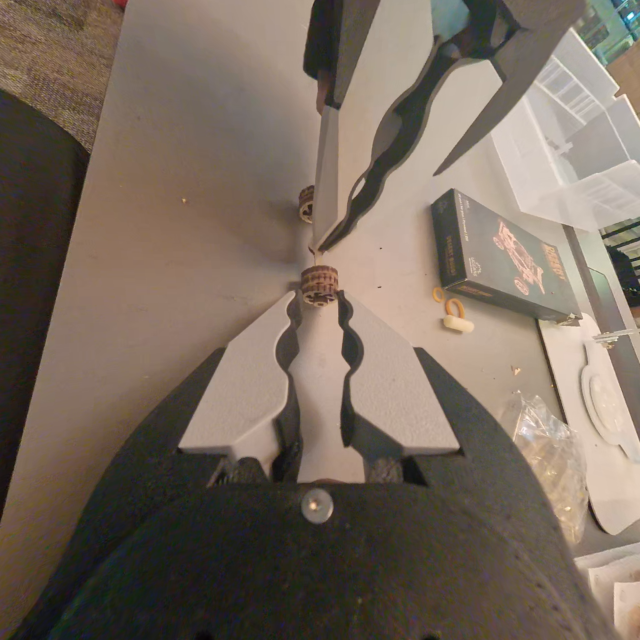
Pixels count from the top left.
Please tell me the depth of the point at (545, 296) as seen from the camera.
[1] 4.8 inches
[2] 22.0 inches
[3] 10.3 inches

3

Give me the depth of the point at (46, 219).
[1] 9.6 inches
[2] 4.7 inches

2

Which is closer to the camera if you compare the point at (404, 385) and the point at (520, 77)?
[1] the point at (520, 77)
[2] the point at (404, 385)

2

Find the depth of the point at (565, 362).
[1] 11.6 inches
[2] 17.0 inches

1

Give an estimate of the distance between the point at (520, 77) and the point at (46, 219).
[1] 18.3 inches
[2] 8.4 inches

2

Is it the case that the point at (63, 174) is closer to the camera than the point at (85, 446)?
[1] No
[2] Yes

1

